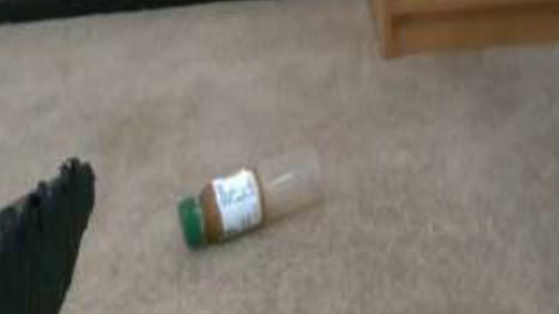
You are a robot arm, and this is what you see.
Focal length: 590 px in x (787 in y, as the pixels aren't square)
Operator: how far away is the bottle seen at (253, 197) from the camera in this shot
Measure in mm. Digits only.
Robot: 654
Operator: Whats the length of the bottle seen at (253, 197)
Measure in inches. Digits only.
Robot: 6.6
